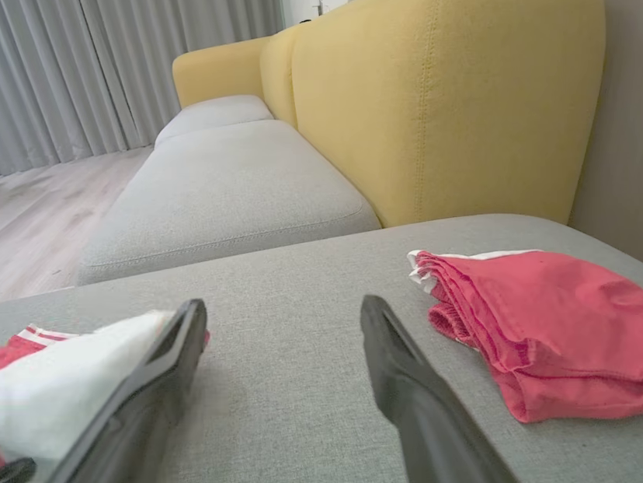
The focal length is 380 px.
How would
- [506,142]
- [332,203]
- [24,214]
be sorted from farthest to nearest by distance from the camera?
[24,214] > [332,203] > [506,142]

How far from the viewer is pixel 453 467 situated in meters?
0.061

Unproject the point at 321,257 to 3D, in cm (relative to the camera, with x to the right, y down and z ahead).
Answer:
(-0.1, 2.0, 45.4)

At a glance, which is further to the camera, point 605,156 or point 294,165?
point 294,165

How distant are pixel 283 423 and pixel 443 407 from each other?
0.660 feet

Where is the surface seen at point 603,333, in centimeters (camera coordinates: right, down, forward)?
(18.9, 6.2, 27.0)

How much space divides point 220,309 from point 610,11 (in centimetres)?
68.5

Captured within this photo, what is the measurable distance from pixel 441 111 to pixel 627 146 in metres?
0.281

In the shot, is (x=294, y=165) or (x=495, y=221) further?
(x=294, y=165)

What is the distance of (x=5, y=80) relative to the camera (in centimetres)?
303.9

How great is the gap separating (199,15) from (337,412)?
3.749 meters

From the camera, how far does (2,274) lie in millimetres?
1381

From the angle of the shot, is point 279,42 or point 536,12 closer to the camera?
point 536,12

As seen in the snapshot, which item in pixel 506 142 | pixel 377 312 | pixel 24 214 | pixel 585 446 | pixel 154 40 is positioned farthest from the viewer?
pixel 154 40

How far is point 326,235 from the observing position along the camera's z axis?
667mm

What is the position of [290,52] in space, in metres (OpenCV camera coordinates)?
(-0.129, -0.745, 1.587)

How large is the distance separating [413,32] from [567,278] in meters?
0.417

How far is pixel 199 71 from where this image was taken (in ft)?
9.043

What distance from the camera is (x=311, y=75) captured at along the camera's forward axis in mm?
1210

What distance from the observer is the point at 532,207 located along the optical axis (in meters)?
0.662

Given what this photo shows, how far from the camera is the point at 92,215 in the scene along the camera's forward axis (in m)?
1.891

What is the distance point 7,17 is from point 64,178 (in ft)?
4.701

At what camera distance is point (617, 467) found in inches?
8.41
